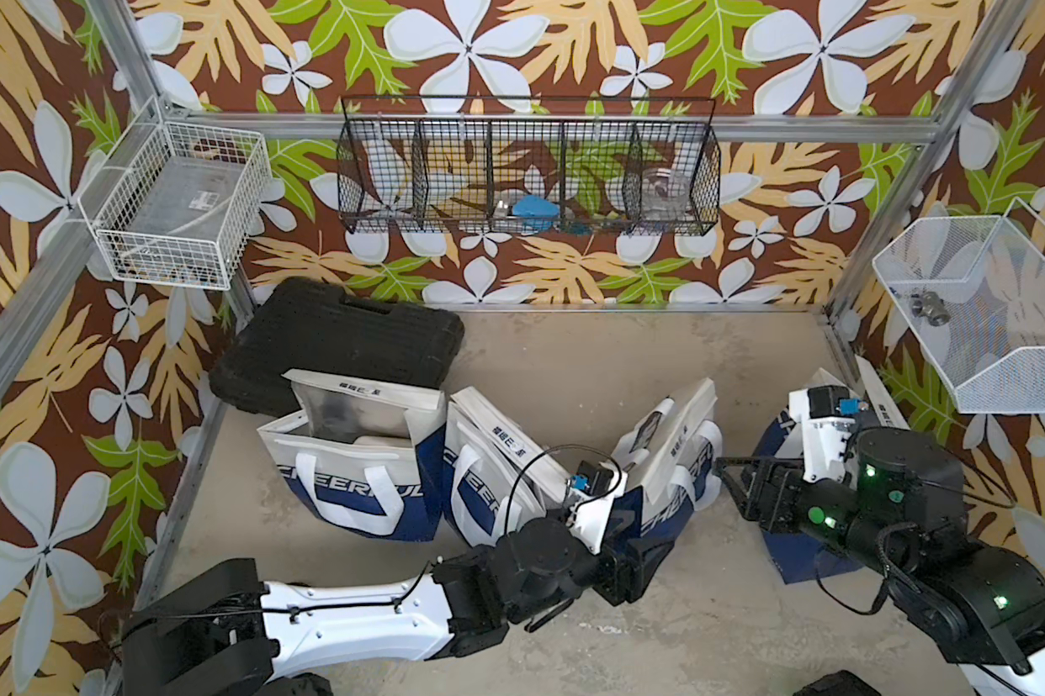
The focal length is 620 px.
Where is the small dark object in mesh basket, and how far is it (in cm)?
(929, 304), 86.4 cm
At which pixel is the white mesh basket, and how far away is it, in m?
(1006, 319), 0.835 m
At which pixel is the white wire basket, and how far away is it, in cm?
(175, 203), 86.4 cm
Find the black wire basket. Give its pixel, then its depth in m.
(455, 166), 0.996 m
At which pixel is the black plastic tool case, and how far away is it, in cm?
(303, 327), 112.2 cm
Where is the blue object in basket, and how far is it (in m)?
(534, 211), 0.961 m
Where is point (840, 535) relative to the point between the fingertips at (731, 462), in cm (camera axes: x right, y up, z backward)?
5.1, -4.6, 12.9
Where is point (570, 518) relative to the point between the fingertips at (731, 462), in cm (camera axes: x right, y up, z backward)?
-18.1, -5.5, 2.5
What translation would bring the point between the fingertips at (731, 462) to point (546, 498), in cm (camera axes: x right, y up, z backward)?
-20.5, -3.8, 0.8
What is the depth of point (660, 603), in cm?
87.3
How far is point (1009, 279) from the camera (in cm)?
83.3
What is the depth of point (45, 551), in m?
0.723
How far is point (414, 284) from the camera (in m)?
1.230
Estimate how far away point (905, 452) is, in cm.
48.2
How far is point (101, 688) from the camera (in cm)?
83.9
